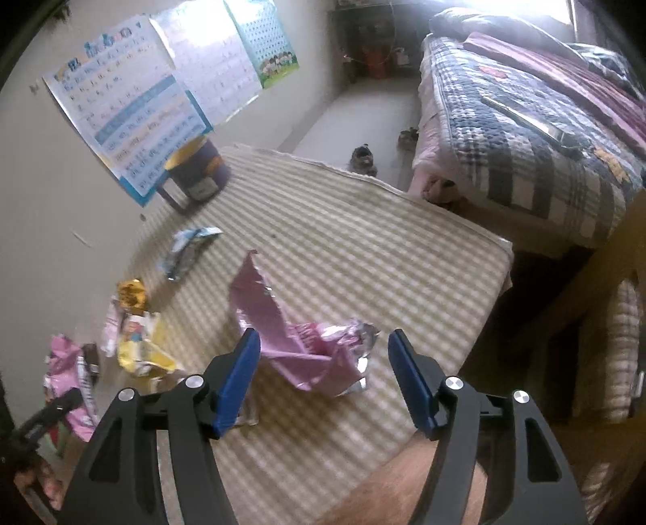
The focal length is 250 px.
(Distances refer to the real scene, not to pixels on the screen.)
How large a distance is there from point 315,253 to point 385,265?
6.9cm

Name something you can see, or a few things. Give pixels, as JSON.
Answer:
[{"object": "pink foil wrapper", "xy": [298, 347]}]

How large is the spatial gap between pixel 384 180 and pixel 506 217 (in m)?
0.75

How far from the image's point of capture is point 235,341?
21.2 centimetres

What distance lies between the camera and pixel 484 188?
19.9 cm

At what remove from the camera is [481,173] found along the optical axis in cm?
19.6

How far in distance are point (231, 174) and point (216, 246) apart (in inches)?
6.25

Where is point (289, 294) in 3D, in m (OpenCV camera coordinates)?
(-0.030, 0.020, 0.223)

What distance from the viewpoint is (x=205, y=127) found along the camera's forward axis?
0.71 m

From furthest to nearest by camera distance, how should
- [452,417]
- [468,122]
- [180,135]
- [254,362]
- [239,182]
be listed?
[180,135], [239,182], [468,122], [254,362], [452,417]

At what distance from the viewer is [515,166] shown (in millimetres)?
179

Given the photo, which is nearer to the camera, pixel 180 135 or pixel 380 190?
pixel 380 190

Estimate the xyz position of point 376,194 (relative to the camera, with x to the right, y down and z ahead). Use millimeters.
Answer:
(58, -84, 255)

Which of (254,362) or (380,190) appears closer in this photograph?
(254,362)

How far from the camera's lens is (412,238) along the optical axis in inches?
8.54

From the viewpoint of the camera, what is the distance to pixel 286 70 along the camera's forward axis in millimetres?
990

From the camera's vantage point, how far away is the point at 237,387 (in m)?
0.08

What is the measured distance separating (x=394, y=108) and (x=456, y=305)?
1.52 m
